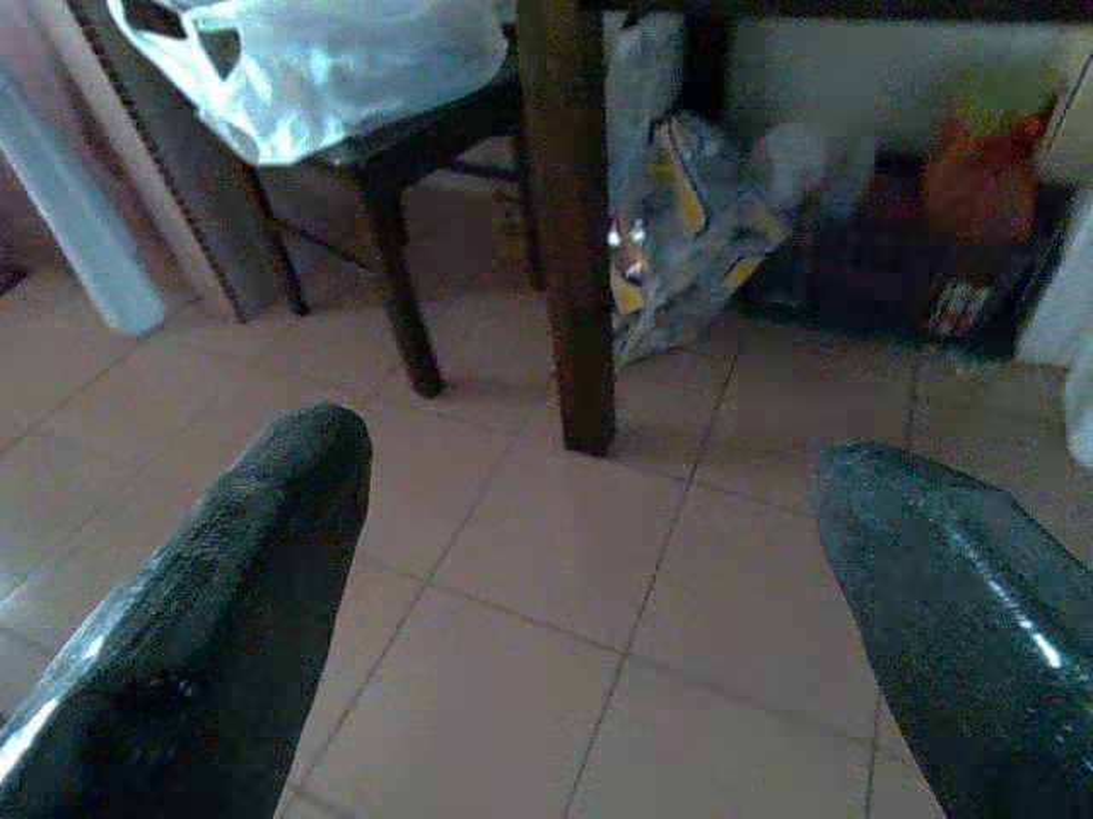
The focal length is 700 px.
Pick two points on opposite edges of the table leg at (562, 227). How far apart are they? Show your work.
Actual span ≈ 7.6 cm
Endpoints: (538, 228), (607, 226)
Apparent span = √((607 − 538)² + (228 − 226)²) = 69 px
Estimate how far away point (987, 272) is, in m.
1.049
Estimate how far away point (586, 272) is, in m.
0.805
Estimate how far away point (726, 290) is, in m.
1.062
